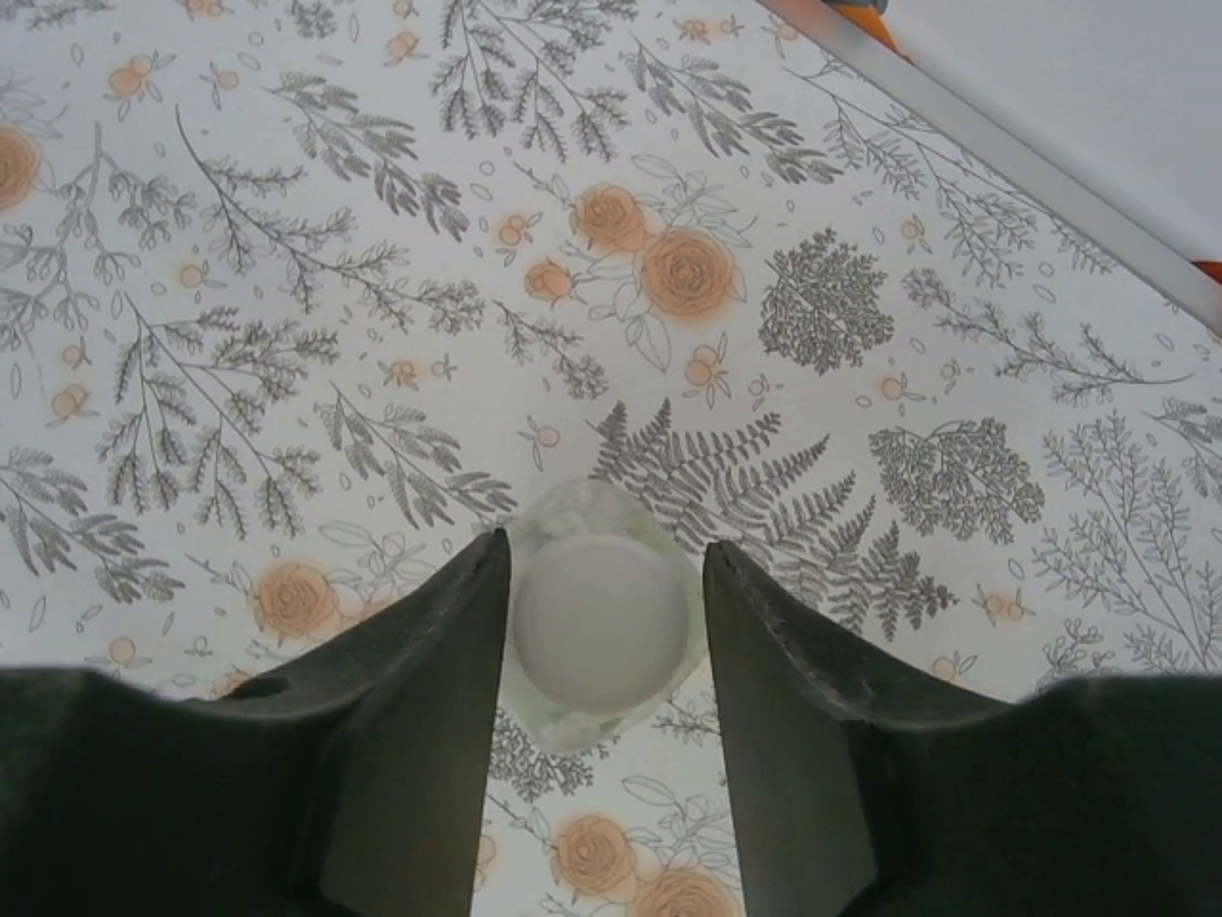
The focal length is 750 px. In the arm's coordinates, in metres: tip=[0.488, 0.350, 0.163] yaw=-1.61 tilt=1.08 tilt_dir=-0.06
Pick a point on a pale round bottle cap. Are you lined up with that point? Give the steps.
Pale round bottle cap: at (598, 621)
Going straight down, the gripper lands at: (605, 553)
Offset right in the image ≈ -0.001 m
Offset up in the image ≈ -0.013 m
Image right, in the arm's axes = (cos(yaw), sin(yaw)) = (cos(-1.61), sin(-1.61)) = (-0.039, -0.999)
Image up, in the arm's axes = (-sin(yaw), cos(yaw)) = (0.999, -0.039)
Move = offset right · image right + offset up · image up = -0.001 · (-0.039, -0.999) + (-0.013) · (0.999, -0.039) = (-0.013, 0.002) m
Goal = tip + move = (0.488, 0.350) + (-0.013, 0.002) = (0.475, 0.352) m
Length of the move = √((-0.013)² + 0.002²) = 0.013 m
Lined up (within 0.02 m)? 0.013 < 0.02, so yes
